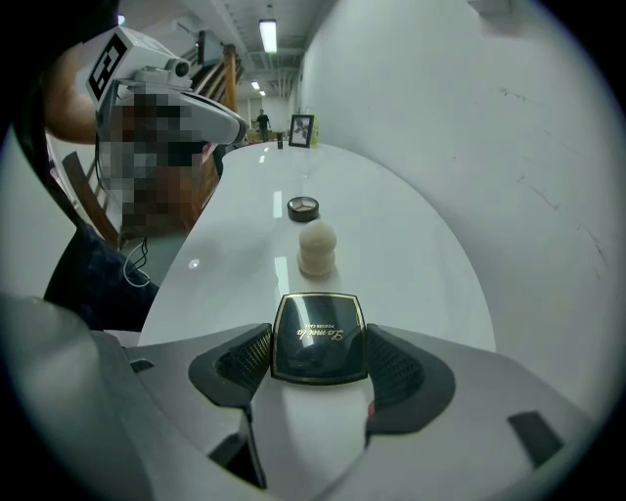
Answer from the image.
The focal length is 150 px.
(1) Say the depth of the beige egg-shaped sponge. Use cm. Number only.
Solution: 13.1
(2) Can you tell whether the small round dark-rimmed pot is broader than 2 centimetres? (yes/no)
Solution: yes
(3) Kindly provide the distance between the beige egg-shaped sponge located at (316,247) and the small round dark-rimmed pot located at (303,207). Use cm. Number only.
Solution: 11.1
(4) what is distance of the small round dark-rimmed pot to the camera
Use cm. Number only.
Solution: 21.8
